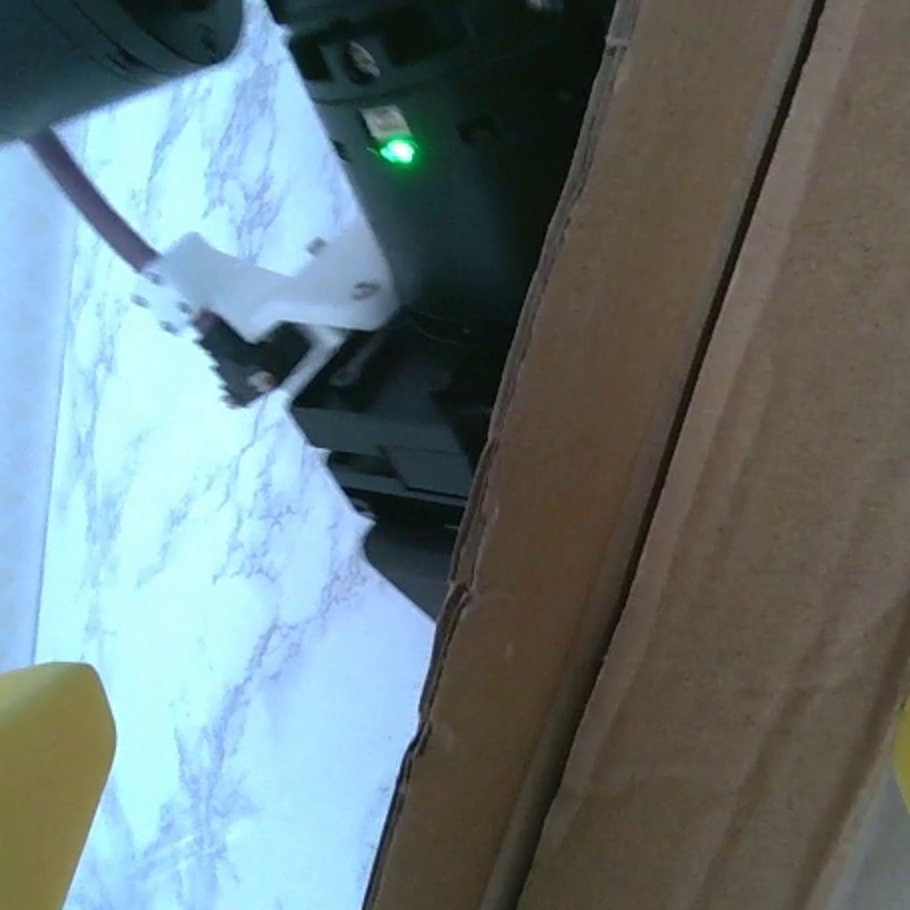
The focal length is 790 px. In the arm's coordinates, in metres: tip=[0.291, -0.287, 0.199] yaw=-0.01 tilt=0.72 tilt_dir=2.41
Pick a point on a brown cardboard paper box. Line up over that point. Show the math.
Brown cardboard paper box: pixel (835, 493)
Where the gripper would land: (832, 532)
Gap right in the image: about 0.034 m
Gap up in the image: about 0.027 m
Image right, in the arm's axes = (cos(yaw), sin(yaw)) = (cos(-0.01), sin(-0.01)) = (1.000, -0.010)
Image up, in the arm's axes = (-sin(yaw), cos(yaw)) = (0.010, 1.000)
Move = gap right * image right + gap up * image up = 0.034 * (1.000, -0.010) + 0.027 * (0.010, 1.000) = (0.034, 0.027) m
Goal = tip + move = (0.291, -0.287) + (0.034, 0.027) = (0.325, -0.260) m
Distance to move = sqrt(0.034^2 + 0.027^2) = 0.043 m
Lined up already (within 0.02 m)? 0.043 >= 0.02, so no
